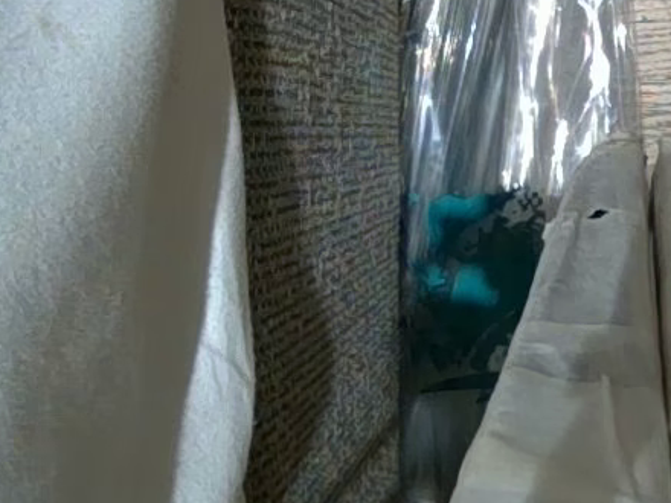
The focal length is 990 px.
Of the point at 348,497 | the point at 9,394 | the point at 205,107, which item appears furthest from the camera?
the point at 348,497

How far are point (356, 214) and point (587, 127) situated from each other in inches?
6.76

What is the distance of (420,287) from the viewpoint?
470 millimetres

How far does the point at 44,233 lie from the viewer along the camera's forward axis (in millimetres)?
148

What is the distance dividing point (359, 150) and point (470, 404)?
6.50 inches

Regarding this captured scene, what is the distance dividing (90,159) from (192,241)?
0.145 ft

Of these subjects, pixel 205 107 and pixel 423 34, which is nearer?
pixel 205 107

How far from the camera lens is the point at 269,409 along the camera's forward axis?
0.838 feet

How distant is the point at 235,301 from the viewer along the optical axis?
216 millimetres

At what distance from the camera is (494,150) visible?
458 mm

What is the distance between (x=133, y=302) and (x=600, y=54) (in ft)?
1.140

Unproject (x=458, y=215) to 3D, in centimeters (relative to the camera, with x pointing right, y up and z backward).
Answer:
(5.8, 1.7, -46.2)

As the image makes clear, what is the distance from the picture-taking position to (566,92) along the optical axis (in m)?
0.458

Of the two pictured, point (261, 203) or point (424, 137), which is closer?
point (261, 203)

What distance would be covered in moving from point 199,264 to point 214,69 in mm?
43

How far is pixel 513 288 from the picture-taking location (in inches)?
17.59

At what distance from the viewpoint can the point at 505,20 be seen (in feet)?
1.525

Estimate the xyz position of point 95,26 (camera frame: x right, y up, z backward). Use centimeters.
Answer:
(-3.7, 3.6, -16.7)

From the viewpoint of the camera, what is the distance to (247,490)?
0.238m

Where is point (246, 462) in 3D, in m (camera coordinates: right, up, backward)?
(-0.018, -0.046, -0.225)

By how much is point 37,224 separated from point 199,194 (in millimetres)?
61

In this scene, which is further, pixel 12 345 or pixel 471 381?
pixel 471 381

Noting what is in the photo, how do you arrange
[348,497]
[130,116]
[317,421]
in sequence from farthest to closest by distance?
[348,497] > [317,421] > [130,116]
